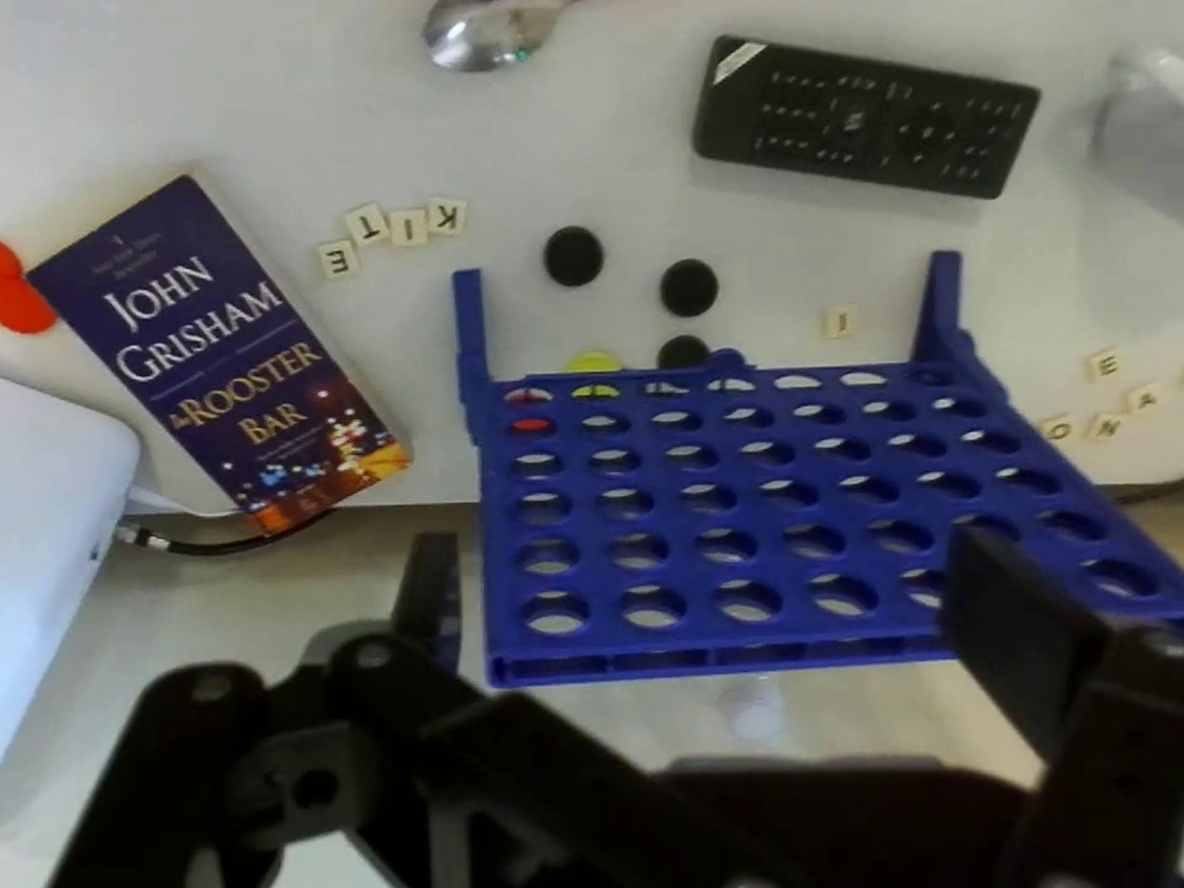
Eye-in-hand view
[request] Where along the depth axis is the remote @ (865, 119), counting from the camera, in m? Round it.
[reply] I'd say 0.44 m.
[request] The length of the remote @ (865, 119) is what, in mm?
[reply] That's around 164 mm.
